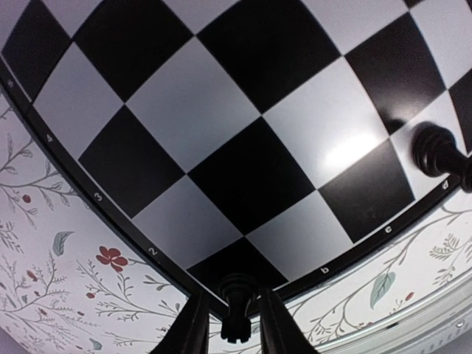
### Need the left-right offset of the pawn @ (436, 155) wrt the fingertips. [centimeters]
right by 6.8 centimeters

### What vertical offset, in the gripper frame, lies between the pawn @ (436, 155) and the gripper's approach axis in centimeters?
up by 6.4 centimeters

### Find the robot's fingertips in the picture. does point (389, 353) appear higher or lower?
lower

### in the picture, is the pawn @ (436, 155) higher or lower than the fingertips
higher

